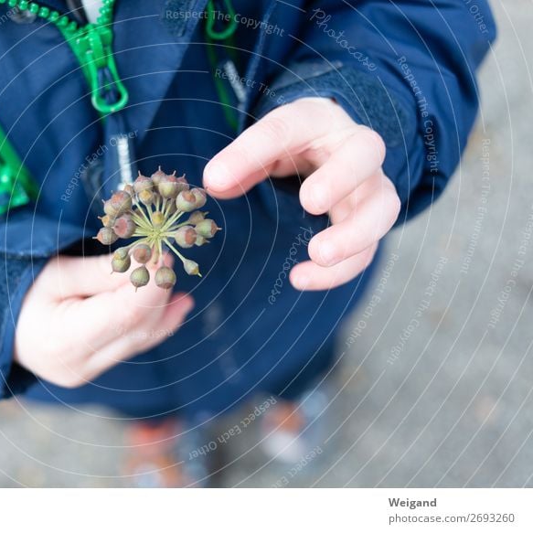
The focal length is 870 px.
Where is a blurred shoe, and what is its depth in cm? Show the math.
Location: (164, 455)
Edges: (127, 443), (207, 469)
Span in the image = sqrt((207 - 127)^2 + (469 - 443)^2) = 84 px
Physical span: about 6.5 cm
Distance from the camera = focal length * physical span / span in the image = 870 * 6.5 / 84 = 67.3 cm
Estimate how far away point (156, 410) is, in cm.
62.5
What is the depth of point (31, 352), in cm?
53.3
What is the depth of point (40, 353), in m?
0.533
